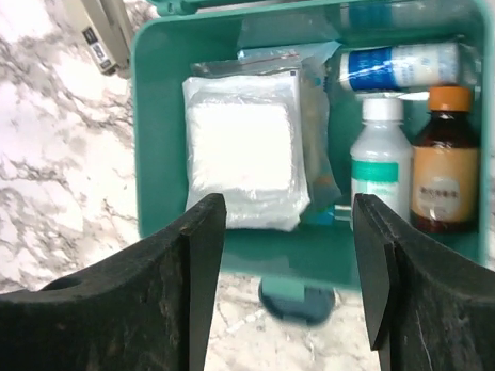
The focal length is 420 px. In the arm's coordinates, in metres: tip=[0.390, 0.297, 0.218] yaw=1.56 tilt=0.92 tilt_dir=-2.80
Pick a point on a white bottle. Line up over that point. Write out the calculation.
White bottle: pixel (383, 150)
Going straight down, the gripper lands at: (385, 167)
Gap right in the image ≈ -0.002 m
Gap up in the image ≈ 0.012 m
Image right, in the arm's axes = (cos(yaw), sin(yaw)) = (cos(1.56), sin(1.56)) = (0.011, 1.000)
Image up, in the arm's axes = (-sin(yaw), cos(yaw)) = (-1.000, 0.011)
Move = gap right * image right + gap up * image up = -0.002 * (0.011, 1.000) + 0.012 * (-1.000, 0.011) = (-0.012, -0.002) m
New position = tip + move = (0.390, 0.297) + (-0.012, -0.002) = (0.378, 0.295) m
Length of the move = sqrt((-0.012)^2 + (-0.002)^2) = 0.012 m
Lined up before the move (within 0.02 m)? 0.012 < 0.02, so yes
